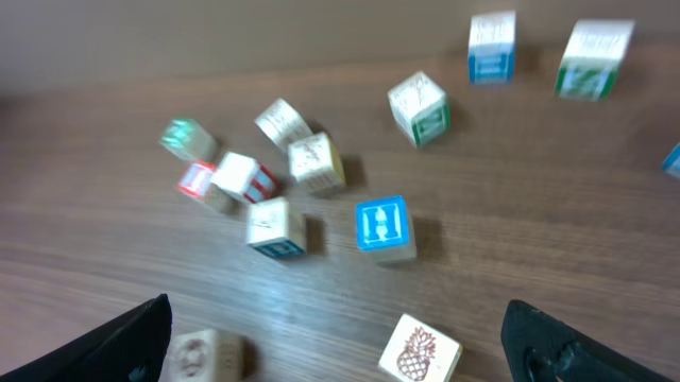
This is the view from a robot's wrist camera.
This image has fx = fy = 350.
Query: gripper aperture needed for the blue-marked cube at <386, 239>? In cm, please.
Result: around 3.2 cm
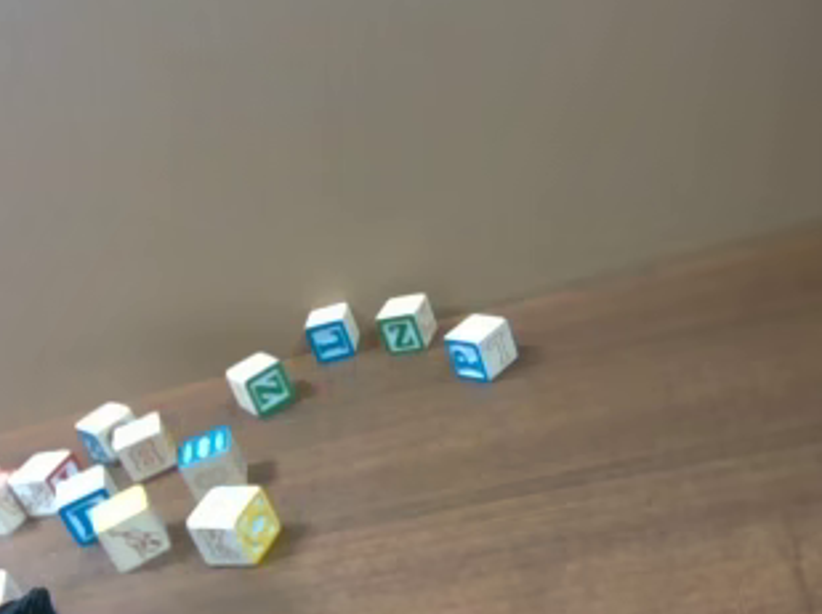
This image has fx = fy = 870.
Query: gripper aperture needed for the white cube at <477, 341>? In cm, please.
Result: around 4.2 cm
